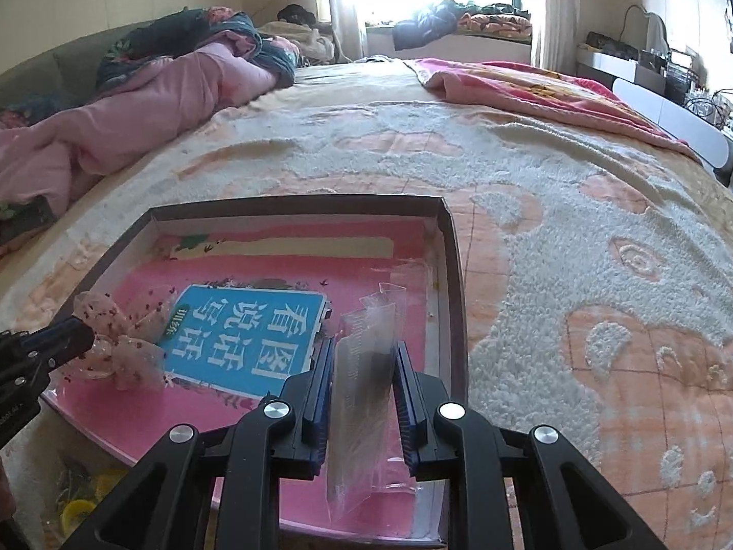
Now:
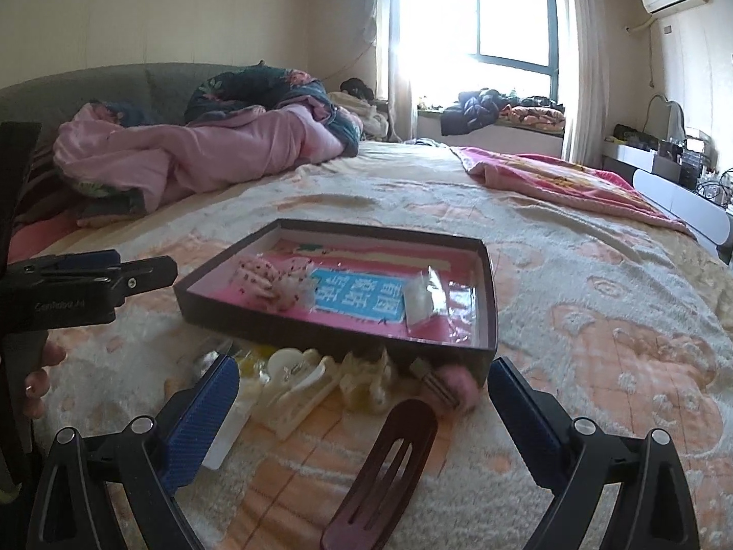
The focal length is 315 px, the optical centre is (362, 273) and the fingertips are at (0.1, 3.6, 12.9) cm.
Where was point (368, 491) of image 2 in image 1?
out of view
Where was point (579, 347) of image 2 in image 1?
[611, 407]
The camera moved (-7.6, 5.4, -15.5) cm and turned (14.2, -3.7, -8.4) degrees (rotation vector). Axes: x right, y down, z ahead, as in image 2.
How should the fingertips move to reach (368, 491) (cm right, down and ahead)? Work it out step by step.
Match in image 1: out of view, so can't triangulate
Depth ≈ 13.9 cm
Right of the camera ≈ 0.3 cm
Down from the camera ≈ 11.7 cm
Offset = (right, down, depth) - fingertips = (0.3, 11.7, 13.9) - (0.1, 3.6, 12.9) = (0.2, 8.1, 1.0) cm
Is that point where the fingertips would close? no
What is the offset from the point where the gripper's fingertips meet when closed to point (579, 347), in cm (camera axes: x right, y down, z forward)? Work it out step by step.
Match in image 1: (611, 407)
Lens distortion: too large to triangulate
Depth ≈ 24.8 cm
Right of the camera ≈ 21.3 cm
Down from the camera ≈ 7.2 cm
Offset = (right, down, depth) - fingertips = (21.3, 7.2, 24.8) - (0.1, 3.6, 12.9) = (21.2, 3.6, 11.9) cm
Is that point where the fingertips would close? no
